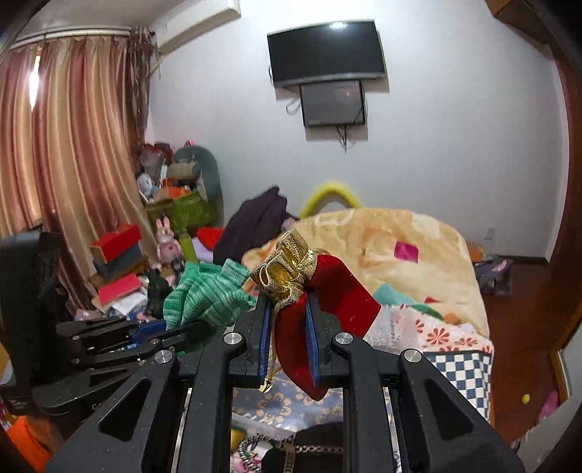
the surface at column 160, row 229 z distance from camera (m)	1.02
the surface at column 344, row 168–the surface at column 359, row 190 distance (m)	0.19
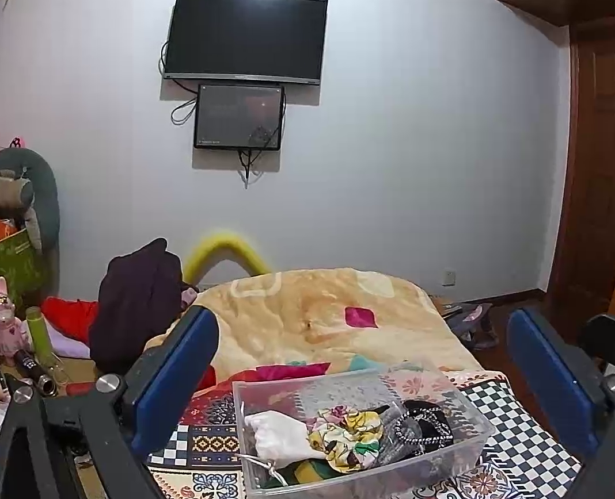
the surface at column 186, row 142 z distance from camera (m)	1.53
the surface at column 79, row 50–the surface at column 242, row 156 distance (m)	1.05
